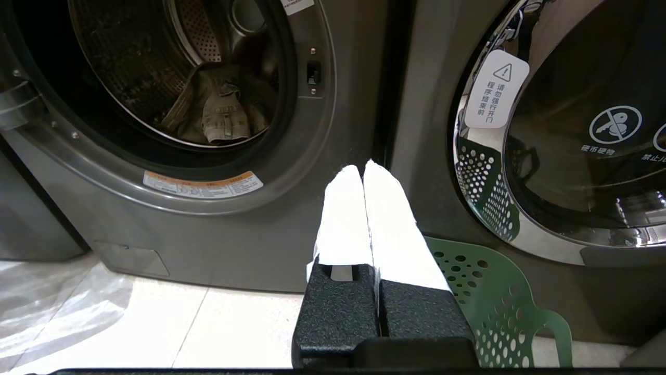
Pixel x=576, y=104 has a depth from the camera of 0.408 m.
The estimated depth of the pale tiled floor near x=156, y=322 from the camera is 0.788 m.
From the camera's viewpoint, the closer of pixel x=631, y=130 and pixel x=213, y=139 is pixel x=631, y=130.
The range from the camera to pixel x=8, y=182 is 0.713 m.
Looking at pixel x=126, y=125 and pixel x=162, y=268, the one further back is pixel x=162, y=268.
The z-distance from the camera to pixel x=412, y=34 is 0.408 m.
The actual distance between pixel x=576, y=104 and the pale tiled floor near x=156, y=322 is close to 0.914 m.
